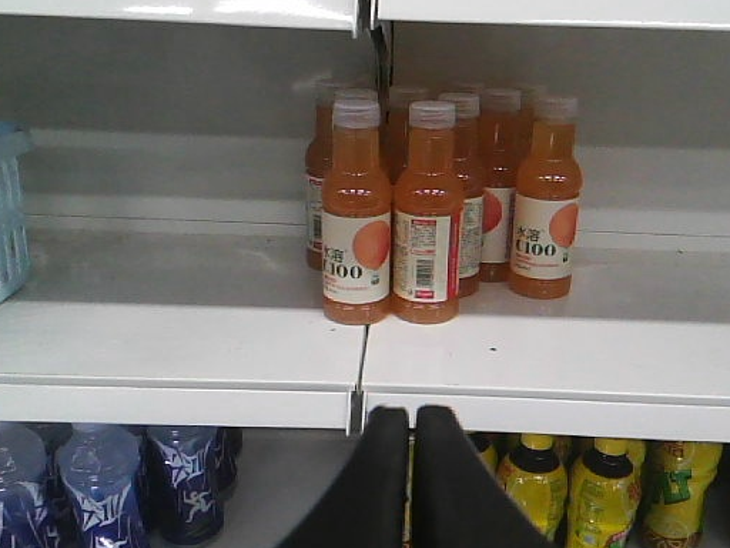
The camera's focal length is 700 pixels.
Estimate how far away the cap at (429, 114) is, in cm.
57.6
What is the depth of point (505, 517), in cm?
8.3
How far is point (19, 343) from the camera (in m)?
0.592
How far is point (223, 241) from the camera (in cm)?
82.7
